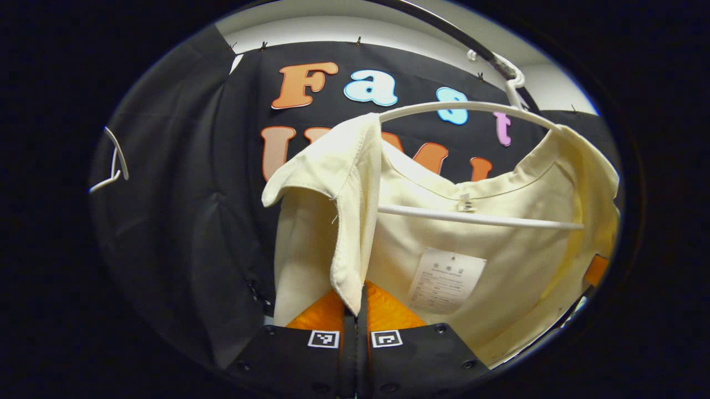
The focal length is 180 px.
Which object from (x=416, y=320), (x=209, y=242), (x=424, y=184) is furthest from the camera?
(x=209, y=242)

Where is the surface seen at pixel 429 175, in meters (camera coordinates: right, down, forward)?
(0.073, -0.029, 0.161)

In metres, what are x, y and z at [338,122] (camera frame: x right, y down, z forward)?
(-0.073, -0.386, 0.686)

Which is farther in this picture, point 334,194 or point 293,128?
point 293,128

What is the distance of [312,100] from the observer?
660mm

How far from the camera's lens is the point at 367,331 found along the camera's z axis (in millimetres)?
68

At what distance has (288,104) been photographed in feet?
2.143

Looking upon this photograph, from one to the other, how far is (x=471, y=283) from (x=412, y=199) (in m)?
0.098

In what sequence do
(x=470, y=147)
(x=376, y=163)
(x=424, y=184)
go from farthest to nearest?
(x=470, y=147)
(x=424, y=184)
(x=376, y=163)

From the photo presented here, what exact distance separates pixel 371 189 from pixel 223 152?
2.976 feet

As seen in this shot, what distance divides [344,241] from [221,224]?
35.20 inches

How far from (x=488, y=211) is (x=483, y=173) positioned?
2.949 ft

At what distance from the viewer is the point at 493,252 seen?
0.106 metres

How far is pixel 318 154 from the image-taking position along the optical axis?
11.0cm

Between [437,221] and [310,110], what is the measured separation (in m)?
0.767

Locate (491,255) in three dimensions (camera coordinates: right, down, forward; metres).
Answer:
(0.110, 0.049, 0.106)

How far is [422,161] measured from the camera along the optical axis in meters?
0.730

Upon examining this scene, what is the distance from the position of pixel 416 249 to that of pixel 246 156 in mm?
906

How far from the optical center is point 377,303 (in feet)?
0.320

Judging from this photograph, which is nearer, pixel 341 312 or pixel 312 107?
pixel 341 312

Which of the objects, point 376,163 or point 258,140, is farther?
point 258,140

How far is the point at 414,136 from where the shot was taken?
71.1 cm

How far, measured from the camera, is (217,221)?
67.0 centimetres
